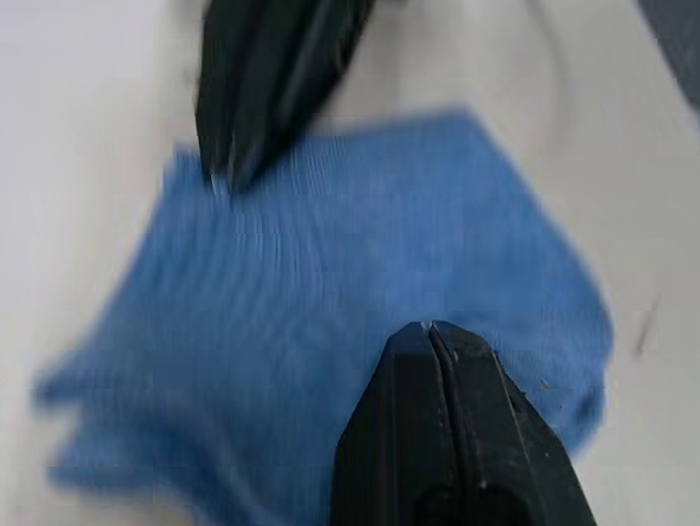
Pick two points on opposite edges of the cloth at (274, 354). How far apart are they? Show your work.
True size ≈ 12.0 cm
Edge pixels: (51, 470), (542, 216)
Apparent size = √((542 - 51)² + (470 - 216)²) = 553 px
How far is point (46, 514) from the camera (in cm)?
9.0
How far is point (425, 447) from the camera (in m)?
0.06
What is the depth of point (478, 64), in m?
0.15
